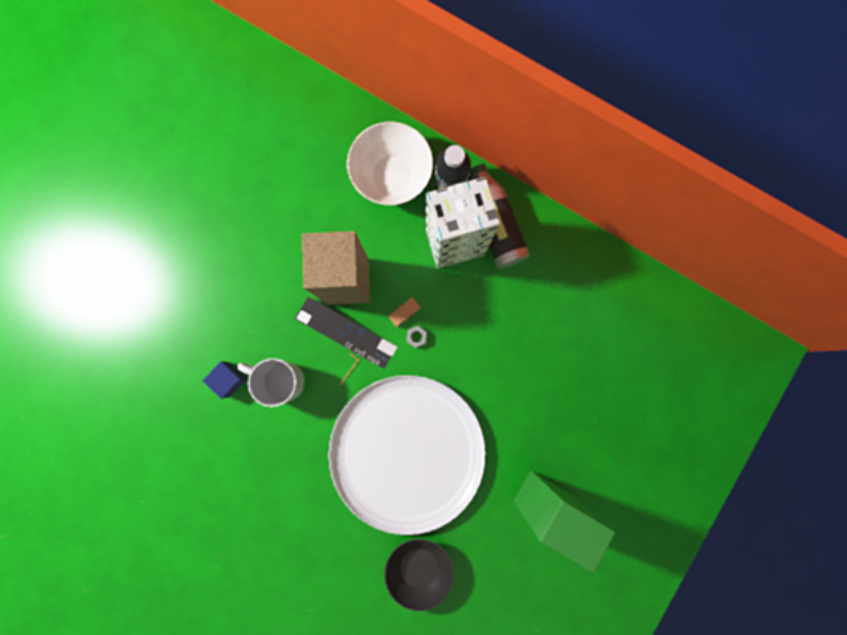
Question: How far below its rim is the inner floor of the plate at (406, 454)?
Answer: approximately 0.7 inches

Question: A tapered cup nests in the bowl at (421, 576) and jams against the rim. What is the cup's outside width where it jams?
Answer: approximately 4.3 inches

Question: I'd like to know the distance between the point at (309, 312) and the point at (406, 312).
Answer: approximately 6.5 inches

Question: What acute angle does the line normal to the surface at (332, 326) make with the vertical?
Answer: approximately 11°

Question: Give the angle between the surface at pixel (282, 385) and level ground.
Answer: approximately 0°

